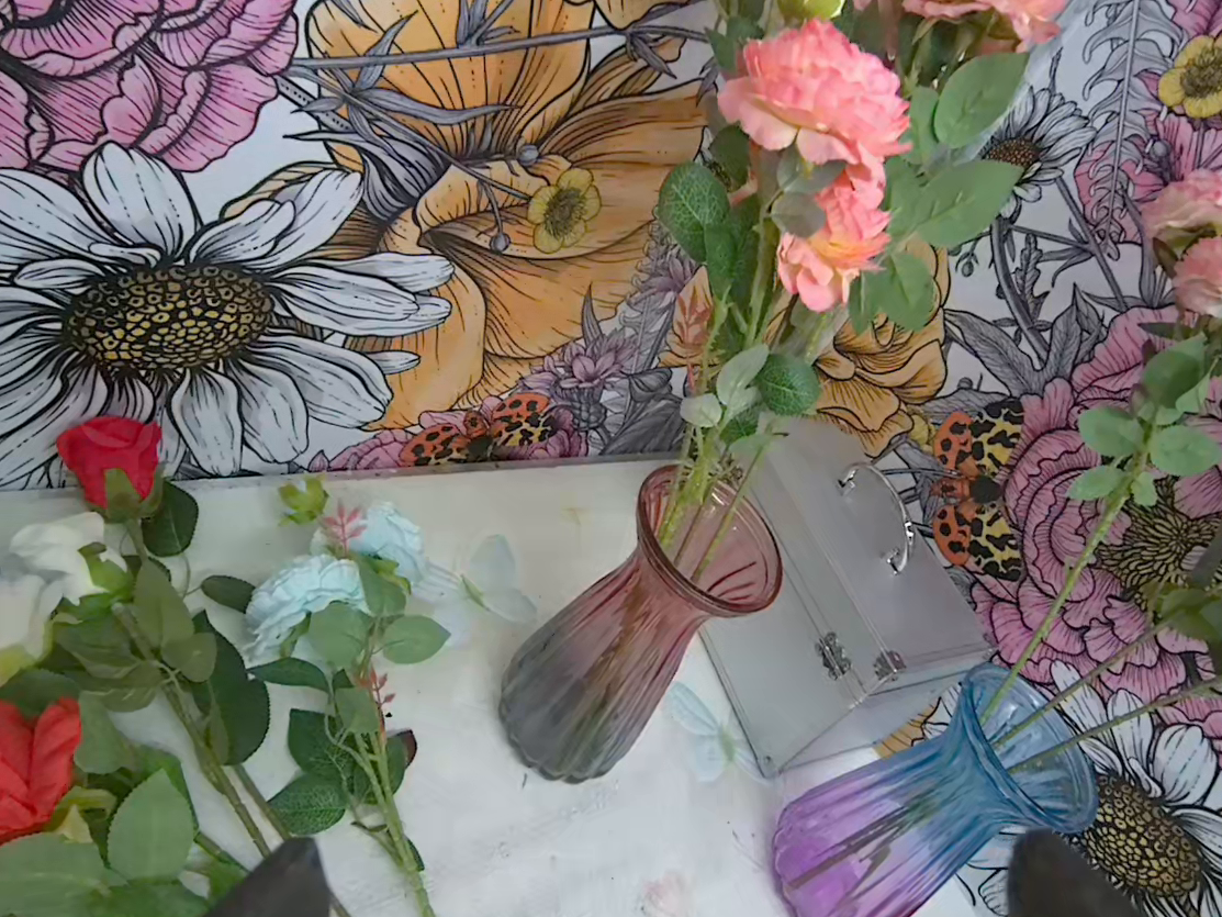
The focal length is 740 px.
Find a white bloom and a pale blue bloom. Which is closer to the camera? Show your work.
White bloom: pixel (45, 545), depth ≈ 40.5 cm
Pale blue bloom: pixel (323, 581), depth ≈ 45.6 cm
Depths: 40.5 < 45.6
Closer to the camera: white bloom
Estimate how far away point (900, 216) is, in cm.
39.6
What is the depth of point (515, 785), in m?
0.507
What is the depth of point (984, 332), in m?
0.700
